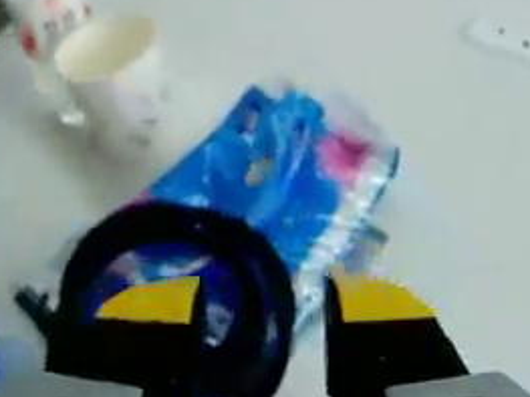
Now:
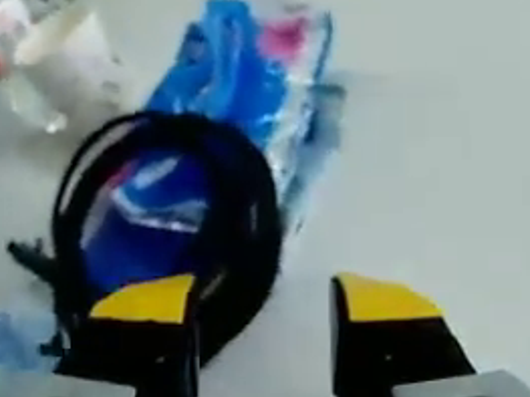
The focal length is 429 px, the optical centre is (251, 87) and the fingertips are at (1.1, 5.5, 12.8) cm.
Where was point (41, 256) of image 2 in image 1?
[45, 308]
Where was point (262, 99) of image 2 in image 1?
[309, 216]
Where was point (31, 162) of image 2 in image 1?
[42, 151]
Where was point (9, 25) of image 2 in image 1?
[59, 12]
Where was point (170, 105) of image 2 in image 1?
[209, 193]
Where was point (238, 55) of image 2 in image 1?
[298, 165]
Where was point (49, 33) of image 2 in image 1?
[99, 41]
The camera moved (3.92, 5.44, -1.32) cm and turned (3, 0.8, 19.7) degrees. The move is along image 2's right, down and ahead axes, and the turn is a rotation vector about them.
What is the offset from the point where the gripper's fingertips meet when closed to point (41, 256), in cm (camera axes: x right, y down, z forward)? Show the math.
Match in image 1: (45, 308)
Lens distortion: too large to triangulate
Depth ≈ 16.0 cm
Right of the camera ≈ -9.2 cm
Down from the camera ≈ 7.4 cm
Offset = (right, down, depth) − fingertips = (-9.2, 7.4, 16.0) − (1.1, 5.5, 12.8) = (-10.3, 1.9, 3.2) cm
Would the fingertips close on that exact spot? no
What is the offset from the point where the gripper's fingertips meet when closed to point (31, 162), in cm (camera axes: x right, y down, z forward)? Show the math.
Match in image 1: (42, 151)
Lens distortion: large, but it has little effect on this depth
Corrected for the turn = (42, 151) rotated by (-3, -0.8, -19.7) degrees = (70, 244)
Shift in y = 244 − 162 = 82 px
Pixels from centre = 244 − 87 = 157 px
Depth = (focal length × move down − pixels from centre × move ahead) ÷ shift = (429 × 5.44 − 157 × (-1.32)) ÷ 82 = (2333.76 − (-207.24)) ÷ 82 = 2541 ÷ 82 = 31.0 cm
Right of the camera ≈ -17.8 cm
Down from the camera ≈ 6.0 cm
Offset = (right, down, depth) − fingertips = (-17.8, 6.0, 31.0) − (1.1, 5.5, 12.8) = (-18.9, 0.5, 18.2) cm
Would the fingertips close on that exact spot? no
